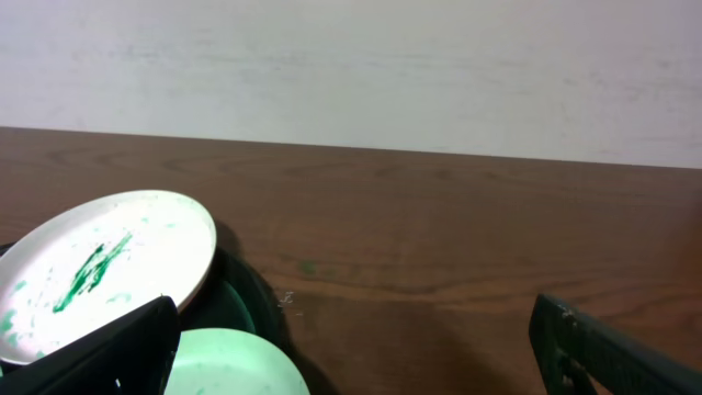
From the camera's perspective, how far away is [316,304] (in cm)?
31.4

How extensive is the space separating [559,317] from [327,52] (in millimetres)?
522

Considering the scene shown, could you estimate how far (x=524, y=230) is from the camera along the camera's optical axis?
0.42 metres

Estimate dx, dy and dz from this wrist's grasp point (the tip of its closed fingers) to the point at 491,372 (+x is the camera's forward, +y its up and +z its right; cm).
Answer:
(16.8, -9.6, 10.7)

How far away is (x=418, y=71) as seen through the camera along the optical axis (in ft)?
1.78

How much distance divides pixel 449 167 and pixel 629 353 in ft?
1.69

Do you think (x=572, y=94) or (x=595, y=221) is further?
(x=572, y=94)

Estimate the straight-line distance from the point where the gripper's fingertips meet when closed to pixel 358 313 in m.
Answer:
0.22

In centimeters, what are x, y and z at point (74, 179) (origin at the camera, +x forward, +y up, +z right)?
(49.8, 2.4, -38.6)

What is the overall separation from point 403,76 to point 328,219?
0.871 feet

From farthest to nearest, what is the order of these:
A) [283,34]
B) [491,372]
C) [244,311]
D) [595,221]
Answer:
[283,34], [595,221], [244,311], [491,372]

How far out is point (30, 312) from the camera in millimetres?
287

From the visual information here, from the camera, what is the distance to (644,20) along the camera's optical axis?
484 millimetres

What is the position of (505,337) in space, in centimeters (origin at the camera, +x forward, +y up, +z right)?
(28.9, -11.6, 12.9)

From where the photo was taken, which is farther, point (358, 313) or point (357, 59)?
point (357, 59)

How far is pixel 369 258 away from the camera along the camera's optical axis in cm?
37.1

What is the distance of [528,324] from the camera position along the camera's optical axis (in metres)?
0.30

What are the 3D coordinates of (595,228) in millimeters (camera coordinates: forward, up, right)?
(428, -40, 300)

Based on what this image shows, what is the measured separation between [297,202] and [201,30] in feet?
1.02

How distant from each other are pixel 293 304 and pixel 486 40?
1.483 feet

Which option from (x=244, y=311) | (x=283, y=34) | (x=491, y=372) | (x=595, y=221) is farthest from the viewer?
(x=283, y=34)

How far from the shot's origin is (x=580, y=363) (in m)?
0.08

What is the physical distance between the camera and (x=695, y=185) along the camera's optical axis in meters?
0.53

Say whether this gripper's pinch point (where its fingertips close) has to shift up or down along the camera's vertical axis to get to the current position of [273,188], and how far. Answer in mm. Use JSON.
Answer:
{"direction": "up", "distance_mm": 46}

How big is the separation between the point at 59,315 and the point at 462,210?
0.42 m

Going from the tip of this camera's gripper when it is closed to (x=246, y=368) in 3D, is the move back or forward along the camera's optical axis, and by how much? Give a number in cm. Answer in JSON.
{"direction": "forward", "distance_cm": 14.3}

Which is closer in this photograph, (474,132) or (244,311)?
(244,311)
